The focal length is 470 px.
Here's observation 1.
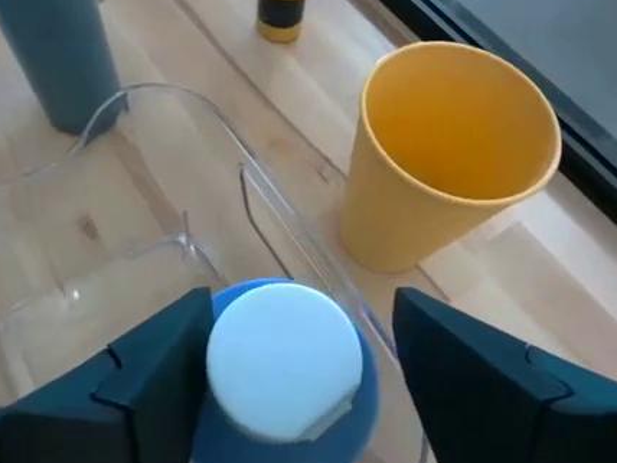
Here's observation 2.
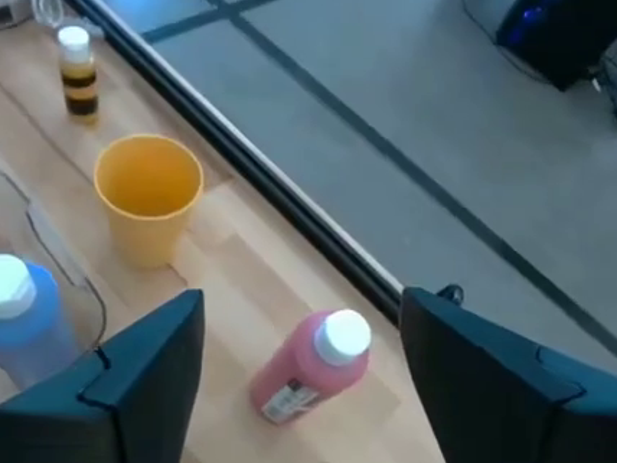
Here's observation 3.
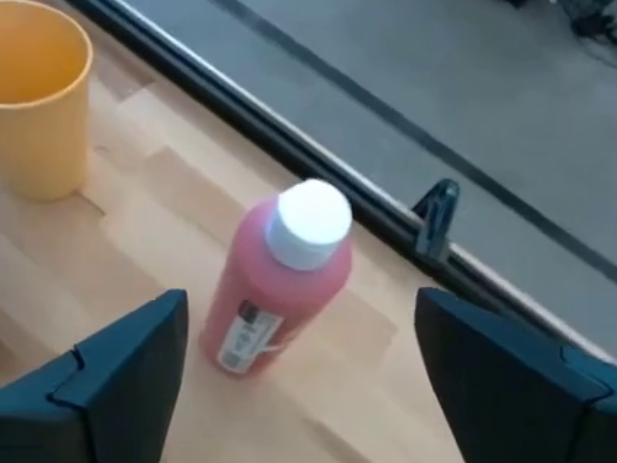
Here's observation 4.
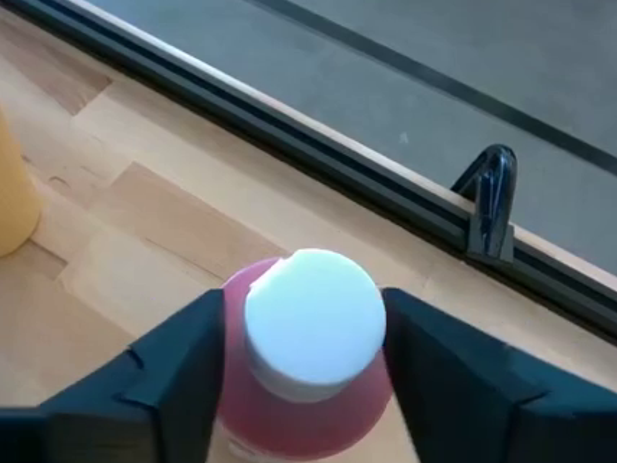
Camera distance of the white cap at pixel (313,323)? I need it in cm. around 8.7 cm
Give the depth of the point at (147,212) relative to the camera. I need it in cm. around 27.0 cm
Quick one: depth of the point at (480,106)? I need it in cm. around 156.8 cm
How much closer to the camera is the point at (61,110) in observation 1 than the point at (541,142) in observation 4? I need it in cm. 127.2 cm
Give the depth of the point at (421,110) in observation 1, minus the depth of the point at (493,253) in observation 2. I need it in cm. -152.3 cm
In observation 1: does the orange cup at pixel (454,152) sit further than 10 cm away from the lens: yes
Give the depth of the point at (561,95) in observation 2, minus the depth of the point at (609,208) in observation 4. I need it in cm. 100.3 cm
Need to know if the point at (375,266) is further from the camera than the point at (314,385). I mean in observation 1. yes
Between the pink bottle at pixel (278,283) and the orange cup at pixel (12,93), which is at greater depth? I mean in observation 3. the orange cup
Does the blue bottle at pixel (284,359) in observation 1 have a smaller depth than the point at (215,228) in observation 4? yes
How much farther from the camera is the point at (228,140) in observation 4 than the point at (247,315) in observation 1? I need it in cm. 21.5 cm
